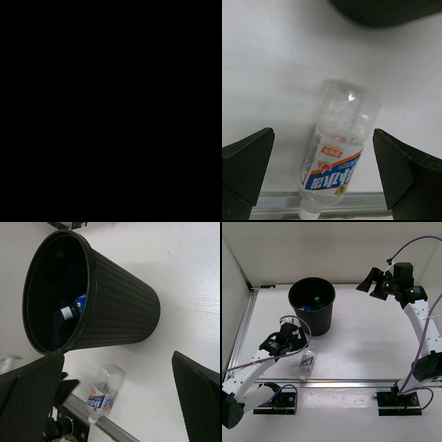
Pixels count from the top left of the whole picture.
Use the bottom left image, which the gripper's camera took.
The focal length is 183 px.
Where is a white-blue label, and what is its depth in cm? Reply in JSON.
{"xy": [102, 395], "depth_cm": 53.1}
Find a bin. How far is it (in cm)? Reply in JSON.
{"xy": [120, 302], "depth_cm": 33.9}
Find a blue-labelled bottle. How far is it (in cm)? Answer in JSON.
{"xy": [71, 309], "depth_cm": 45.4}
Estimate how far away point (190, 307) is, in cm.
44.2
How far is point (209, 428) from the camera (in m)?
0.084
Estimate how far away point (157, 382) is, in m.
0.488
